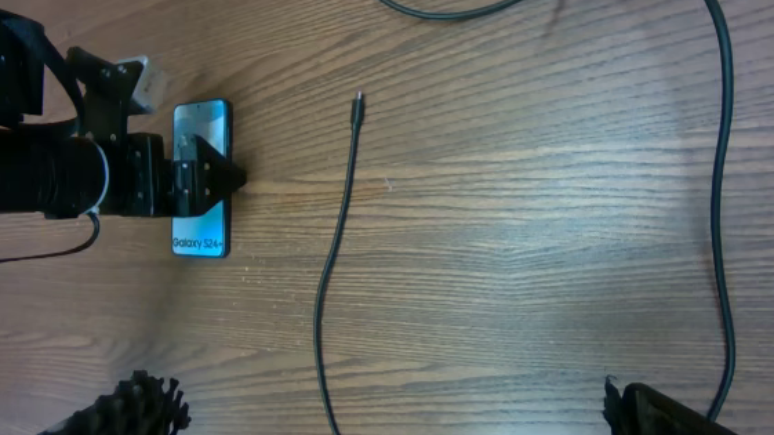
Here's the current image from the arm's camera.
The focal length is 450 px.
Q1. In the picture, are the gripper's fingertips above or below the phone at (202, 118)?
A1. Below.

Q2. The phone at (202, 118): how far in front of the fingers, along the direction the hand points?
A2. Around 0.384 m.

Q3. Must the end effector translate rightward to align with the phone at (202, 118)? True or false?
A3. False.

